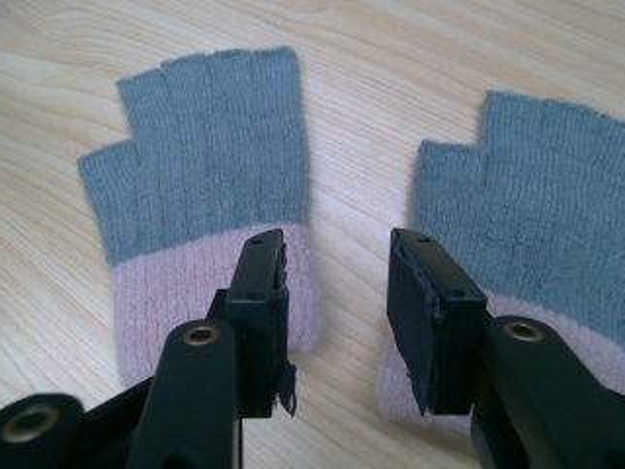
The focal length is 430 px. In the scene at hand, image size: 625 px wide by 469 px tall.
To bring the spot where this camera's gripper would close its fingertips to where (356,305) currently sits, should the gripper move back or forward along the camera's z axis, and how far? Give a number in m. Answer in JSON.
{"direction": "forward", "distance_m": 0.062}

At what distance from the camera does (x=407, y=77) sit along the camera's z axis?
214 millimetres

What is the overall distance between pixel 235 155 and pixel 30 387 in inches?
5.17

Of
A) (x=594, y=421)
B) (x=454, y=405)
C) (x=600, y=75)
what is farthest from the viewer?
(x=600, y=75)

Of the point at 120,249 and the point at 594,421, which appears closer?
the point at 594,421

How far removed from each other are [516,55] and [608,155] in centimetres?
6.7

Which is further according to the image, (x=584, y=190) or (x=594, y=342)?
(x=584, y=190)

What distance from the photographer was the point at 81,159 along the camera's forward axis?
200 mm

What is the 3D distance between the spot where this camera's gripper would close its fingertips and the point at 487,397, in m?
0.05

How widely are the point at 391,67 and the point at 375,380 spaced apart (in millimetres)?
151

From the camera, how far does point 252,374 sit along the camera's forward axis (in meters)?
0.07

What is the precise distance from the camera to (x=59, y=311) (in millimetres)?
180

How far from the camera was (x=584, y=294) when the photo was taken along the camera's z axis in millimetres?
166

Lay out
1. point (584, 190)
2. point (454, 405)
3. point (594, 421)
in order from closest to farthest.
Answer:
1. point (594, 421)
2. point (454, 405)
3. point (584, 190)

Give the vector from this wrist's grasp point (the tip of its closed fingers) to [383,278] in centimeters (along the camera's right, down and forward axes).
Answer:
(2.4, 1.2, 6.6)

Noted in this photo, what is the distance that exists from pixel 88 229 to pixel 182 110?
7.4cm

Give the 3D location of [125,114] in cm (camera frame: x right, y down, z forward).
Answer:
(-9.6, -6.2, 21.6)

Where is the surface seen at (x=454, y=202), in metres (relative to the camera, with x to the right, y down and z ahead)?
(0.059, -0.014, 0.180)

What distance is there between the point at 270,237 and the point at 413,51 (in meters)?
0.16

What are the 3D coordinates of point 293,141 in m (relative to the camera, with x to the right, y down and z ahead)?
(-0.009, -0.044, 0.200)

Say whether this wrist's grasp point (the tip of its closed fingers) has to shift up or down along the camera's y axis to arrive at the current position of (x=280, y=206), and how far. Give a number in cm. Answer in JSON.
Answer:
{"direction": "up", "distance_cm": 1.9}

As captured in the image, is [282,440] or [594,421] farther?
[282,440]

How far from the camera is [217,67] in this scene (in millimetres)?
220

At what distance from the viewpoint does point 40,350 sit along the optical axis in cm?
17.5

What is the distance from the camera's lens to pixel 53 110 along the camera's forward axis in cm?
22.0

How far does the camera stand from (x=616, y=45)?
0.696ft

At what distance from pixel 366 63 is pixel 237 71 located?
0.219ft
